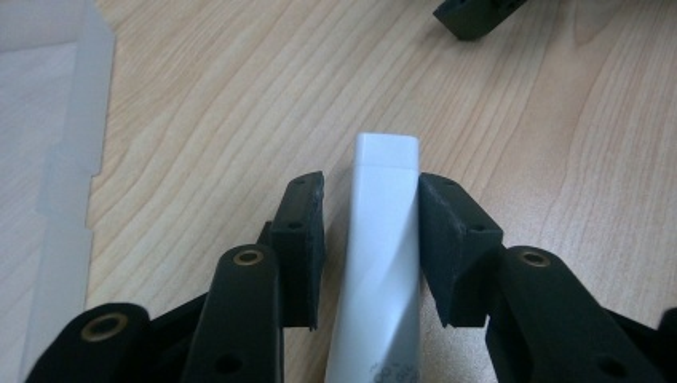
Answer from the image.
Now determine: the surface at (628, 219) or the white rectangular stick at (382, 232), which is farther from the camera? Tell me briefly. Farther: the surface at (628, 219)
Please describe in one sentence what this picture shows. A long white object lies between the two dark fingers of a gripper above a light wood-grain surface, with a translucent plastic container at the left edge and part of a dark object at the top right.
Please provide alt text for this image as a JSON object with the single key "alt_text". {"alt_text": "Dark gripper fingers on either side of a long white object over a wood-grain surface, beside a translucent plastic container."}
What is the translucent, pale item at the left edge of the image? A plastic container
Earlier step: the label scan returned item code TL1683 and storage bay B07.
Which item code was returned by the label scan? TL1683
